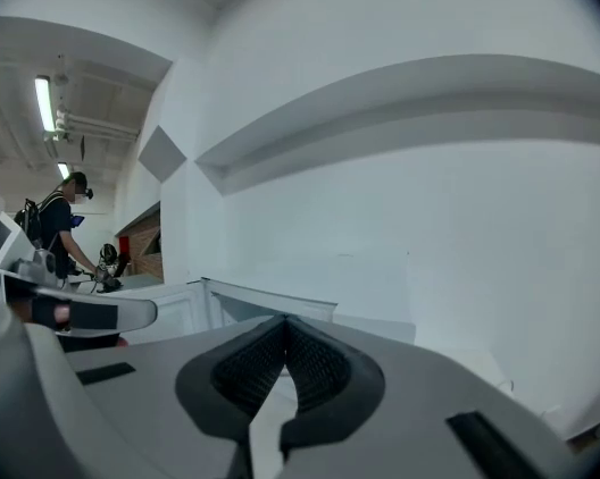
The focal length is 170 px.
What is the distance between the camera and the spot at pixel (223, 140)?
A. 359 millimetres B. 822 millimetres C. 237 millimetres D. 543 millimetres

D

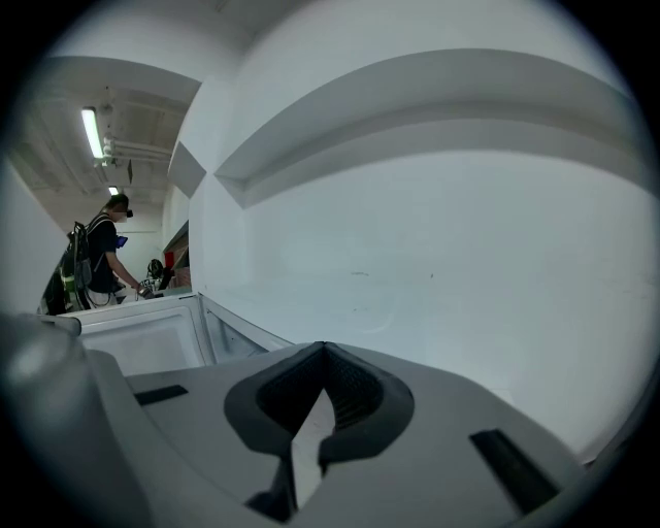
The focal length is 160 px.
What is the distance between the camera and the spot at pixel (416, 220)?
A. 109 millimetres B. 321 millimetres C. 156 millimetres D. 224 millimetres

B

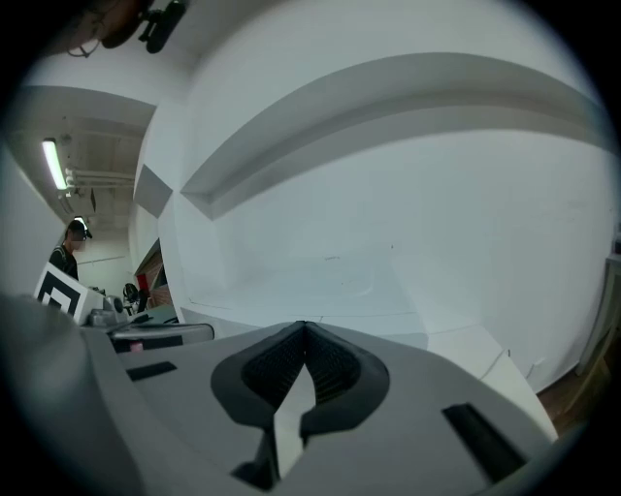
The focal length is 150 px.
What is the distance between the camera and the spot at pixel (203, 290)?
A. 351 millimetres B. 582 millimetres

B

